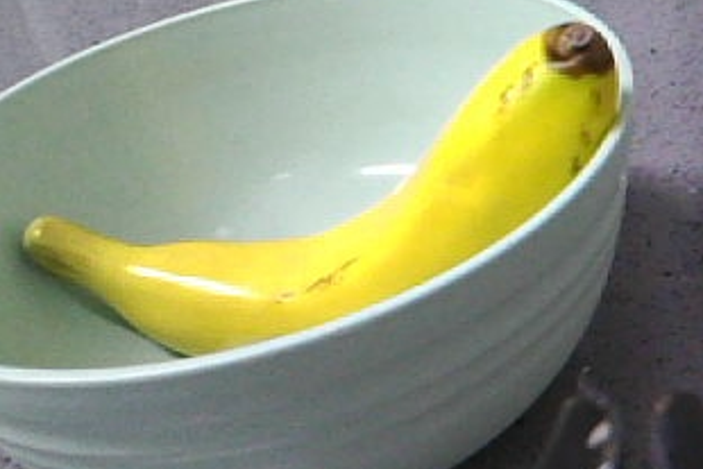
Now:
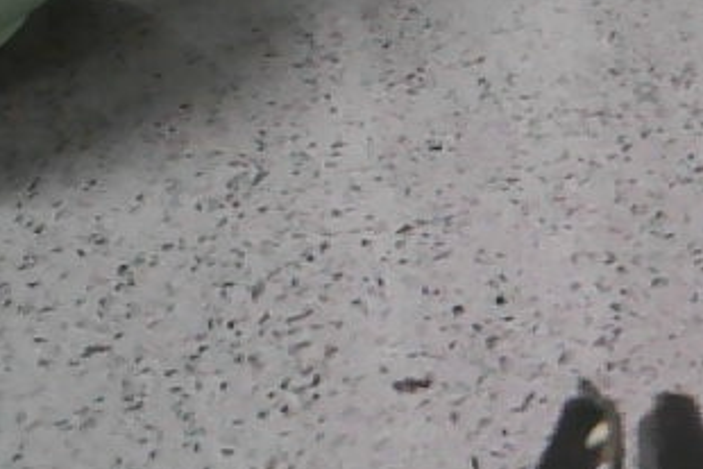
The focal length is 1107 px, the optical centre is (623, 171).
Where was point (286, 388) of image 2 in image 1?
out of view
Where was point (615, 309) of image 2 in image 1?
out of view
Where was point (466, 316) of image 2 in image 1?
out of view
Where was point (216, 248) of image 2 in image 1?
out of view
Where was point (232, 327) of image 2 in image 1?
out of view
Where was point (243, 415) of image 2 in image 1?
out of view
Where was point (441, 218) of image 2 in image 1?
out of view
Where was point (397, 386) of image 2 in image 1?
out of view
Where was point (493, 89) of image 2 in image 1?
out of view
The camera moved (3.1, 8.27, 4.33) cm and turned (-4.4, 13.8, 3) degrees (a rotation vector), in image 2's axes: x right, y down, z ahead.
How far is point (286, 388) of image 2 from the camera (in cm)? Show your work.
Match in image 1: out of view, so can't triangulate
Estimated depth ≈ 17.7 cm
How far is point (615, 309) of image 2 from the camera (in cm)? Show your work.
Match in image 1: out of view, so can't triangulate
Estimated depth ≈ 19.0 cm
